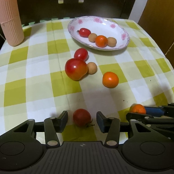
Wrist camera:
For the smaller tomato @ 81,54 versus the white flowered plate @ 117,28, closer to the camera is the smaller tomato.
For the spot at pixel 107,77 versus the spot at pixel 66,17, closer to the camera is the spot at pixel 107,77.
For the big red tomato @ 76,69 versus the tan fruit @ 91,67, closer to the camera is the big red tomato.
